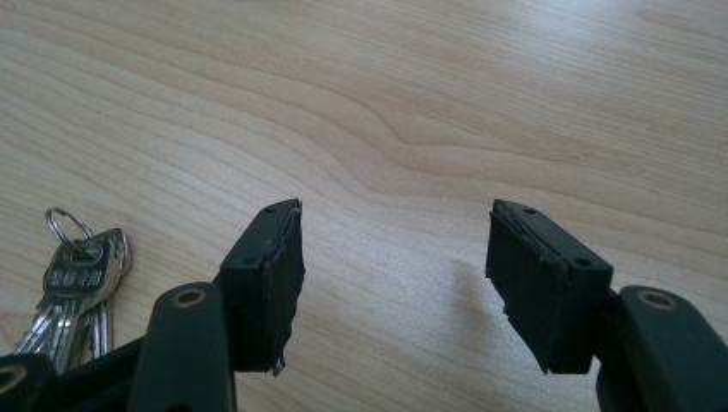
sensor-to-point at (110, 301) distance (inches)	5.0
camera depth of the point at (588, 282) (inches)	2.6
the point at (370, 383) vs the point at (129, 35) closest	point at (370, 383)
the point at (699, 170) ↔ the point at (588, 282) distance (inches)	4.4
